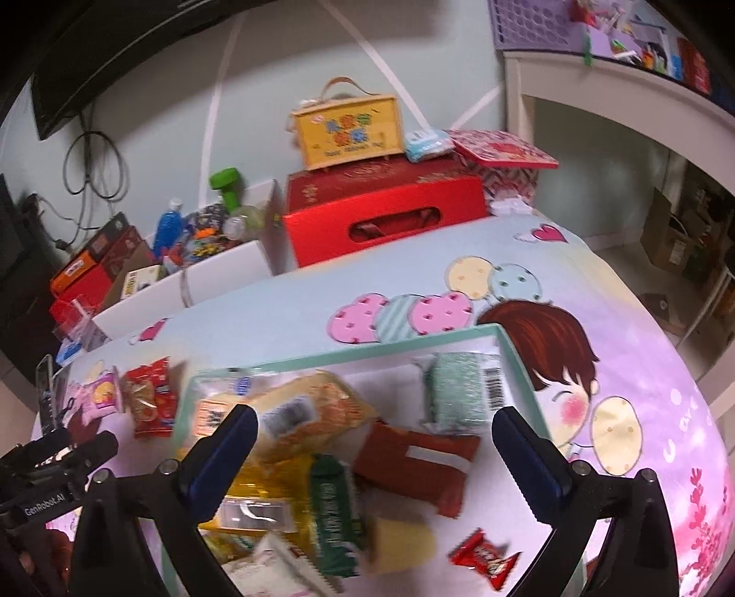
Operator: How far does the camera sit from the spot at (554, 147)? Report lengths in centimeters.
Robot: about 62.3cm
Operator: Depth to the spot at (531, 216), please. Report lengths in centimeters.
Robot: about 36.3cm
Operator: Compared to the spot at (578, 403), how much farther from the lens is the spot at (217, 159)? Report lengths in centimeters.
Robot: about 32.6cm
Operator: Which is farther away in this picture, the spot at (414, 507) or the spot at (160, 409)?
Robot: the spot at (160, 409)
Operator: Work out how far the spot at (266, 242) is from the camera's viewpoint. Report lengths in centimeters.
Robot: about 40.2cm
